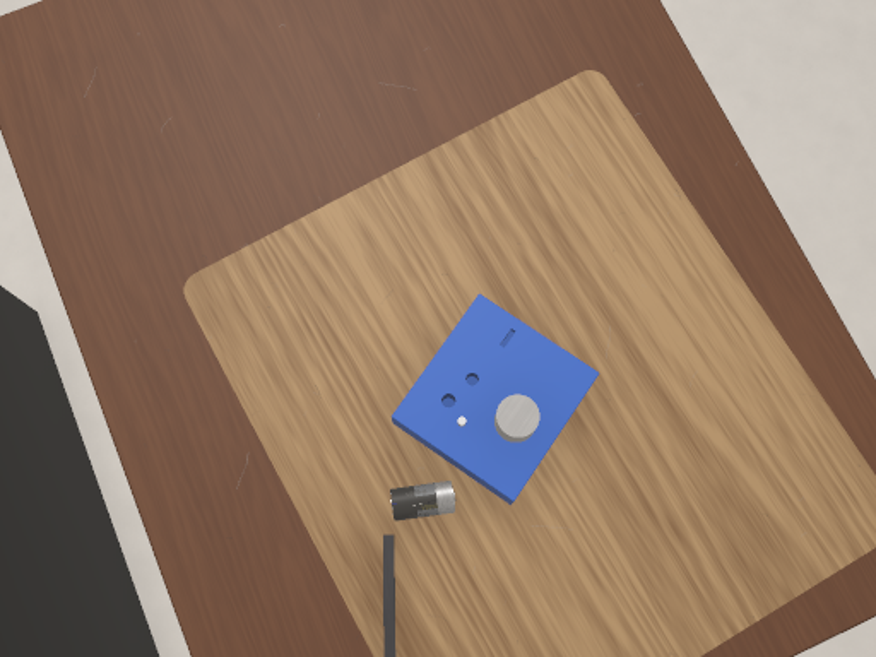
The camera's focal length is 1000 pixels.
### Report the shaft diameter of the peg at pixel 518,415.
about 3.4 centimeters

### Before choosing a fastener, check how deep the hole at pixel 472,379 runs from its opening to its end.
about 1.4 centimeters

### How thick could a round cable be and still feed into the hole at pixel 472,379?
about 1.1 centimeters

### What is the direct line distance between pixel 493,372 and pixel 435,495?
about 11.0 centimeters

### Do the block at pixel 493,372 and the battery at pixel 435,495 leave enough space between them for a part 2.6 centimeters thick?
no

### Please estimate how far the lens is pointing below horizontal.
about 75°

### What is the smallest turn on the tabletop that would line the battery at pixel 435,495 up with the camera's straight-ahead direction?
about 81°

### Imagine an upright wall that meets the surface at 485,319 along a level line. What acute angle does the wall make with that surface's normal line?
about 0°

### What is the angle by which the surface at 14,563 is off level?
about 90°

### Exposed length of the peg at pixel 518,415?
about 2.7 centimeters

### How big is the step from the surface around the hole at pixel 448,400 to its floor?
about 1.8 centimeters

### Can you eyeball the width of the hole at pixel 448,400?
about 1.2 centimeters

